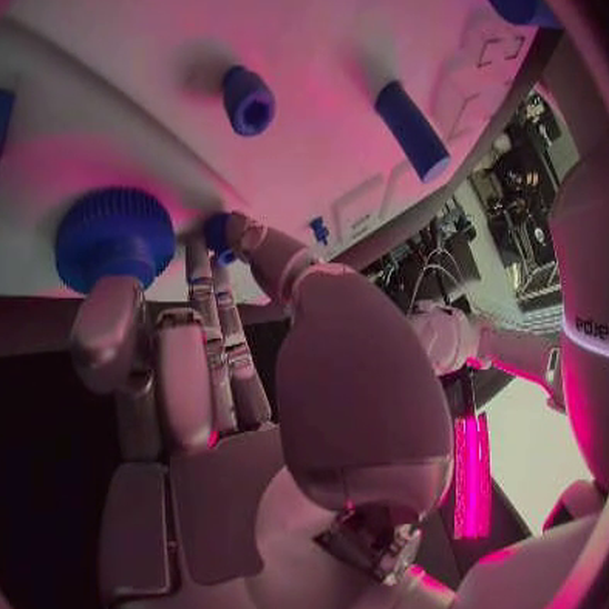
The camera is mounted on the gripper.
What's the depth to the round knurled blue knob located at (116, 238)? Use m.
It's 0.064 metres away.
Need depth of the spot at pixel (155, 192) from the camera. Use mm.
Estimated at 74 millimetres.
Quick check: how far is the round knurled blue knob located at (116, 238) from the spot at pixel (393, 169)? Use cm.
It comes to 20.9 centimetres.
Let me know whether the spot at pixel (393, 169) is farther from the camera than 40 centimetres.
No
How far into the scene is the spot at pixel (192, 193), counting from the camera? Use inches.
Close to 3.5 inches.
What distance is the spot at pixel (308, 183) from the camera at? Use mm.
It's roughly 136 millimetres from the lens.
